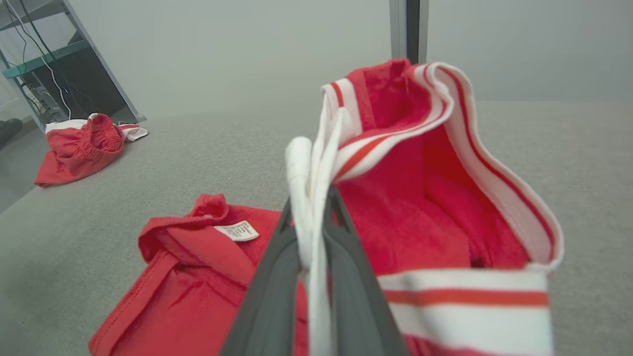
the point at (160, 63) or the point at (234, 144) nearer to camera The point at (234, 144).
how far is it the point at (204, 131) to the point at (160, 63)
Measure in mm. 605 mm.
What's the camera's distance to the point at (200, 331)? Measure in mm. 184 mm.
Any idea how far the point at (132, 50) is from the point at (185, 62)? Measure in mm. 216 mm.
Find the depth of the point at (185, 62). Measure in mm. 840 mm.
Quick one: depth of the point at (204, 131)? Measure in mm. 463 mm.
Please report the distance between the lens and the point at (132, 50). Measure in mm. 878 mm.
